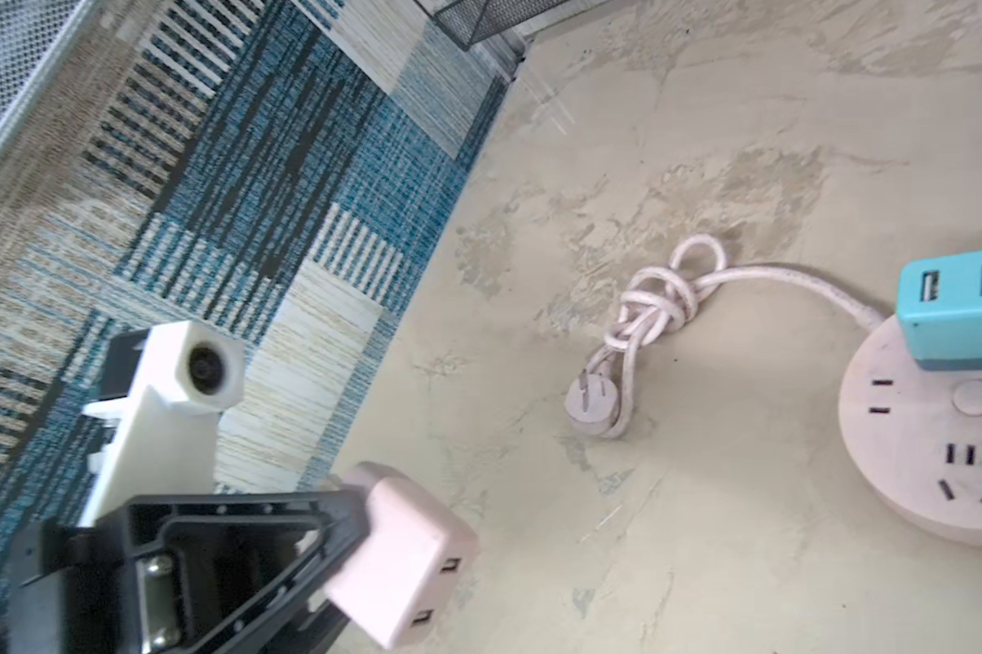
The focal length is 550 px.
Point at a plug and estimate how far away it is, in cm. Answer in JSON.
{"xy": [966, 298], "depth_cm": 19.6}
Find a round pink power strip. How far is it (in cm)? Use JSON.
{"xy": [945, 444], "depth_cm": 22.3}
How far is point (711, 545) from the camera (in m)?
0.301
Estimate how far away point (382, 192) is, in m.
0.677
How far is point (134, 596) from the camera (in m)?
0.171
